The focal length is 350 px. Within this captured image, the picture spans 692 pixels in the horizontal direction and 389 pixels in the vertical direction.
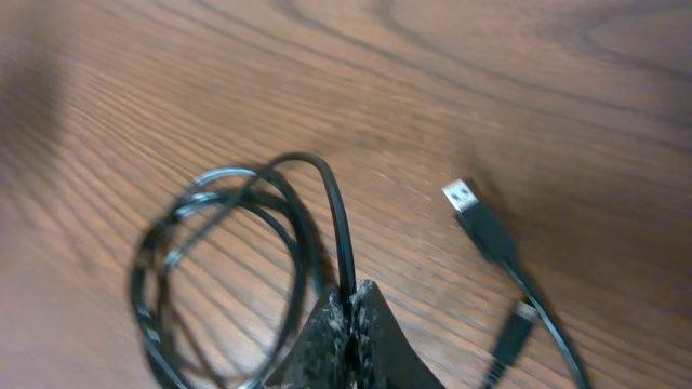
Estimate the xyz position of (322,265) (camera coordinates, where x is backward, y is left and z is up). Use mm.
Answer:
(-188, 11, -39)

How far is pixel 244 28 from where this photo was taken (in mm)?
249

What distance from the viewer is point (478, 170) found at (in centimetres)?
17.3

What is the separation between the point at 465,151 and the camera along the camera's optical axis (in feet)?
0.581

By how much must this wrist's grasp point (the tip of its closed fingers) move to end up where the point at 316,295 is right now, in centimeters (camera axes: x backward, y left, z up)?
(-9.0, 1.4, -1.9)

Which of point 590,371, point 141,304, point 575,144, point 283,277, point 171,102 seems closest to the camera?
point 590,371

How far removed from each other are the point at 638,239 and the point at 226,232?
8.10 inches

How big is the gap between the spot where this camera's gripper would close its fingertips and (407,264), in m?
0.085

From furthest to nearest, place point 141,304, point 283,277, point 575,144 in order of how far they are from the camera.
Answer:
1. point 141,304
2. point 283,277
3. point 575,144

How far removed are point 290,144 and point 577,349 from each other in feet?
0.571

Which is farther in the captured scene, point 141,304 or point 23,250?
point 23,250

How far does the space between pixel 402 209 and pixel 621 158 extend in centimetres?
9.9

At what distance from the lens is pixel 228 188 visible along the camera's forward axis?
0.221 meters

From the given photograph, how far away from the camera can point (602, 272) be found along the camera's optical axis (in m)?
0.146

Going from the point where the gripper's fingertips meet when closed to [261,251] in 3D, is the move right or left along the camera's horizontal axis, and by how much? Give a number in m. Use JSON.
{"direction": "left", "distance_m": 0.047}

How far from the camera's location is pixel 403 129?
0.626 feet

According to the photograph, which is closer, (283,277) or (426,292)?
(426,292)

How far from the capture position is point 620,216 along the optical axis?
14.8cm

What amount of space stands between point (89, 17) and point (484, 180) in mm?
371

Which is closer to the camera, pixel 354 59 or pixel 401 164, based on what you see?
pixel 401 164

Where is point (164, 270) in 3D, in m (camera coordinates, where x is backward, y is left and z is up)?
(-0.222, 0.113, -0.049)

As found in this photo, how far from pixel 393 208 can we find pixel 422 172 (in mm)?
24

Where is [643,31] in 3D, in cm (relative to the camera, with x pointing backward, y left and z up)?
(-16.3, -14.1, 7.5)

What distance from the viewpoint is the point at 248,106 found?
0.758ft

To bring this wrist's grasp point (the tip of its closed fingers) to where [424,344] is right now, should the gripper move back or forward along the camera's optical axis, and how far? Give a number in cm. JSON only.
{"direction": "forward", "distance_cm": 6.8}

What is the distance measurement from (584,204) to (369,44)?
143 millimetres

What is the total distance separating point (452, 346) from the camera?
159 mm
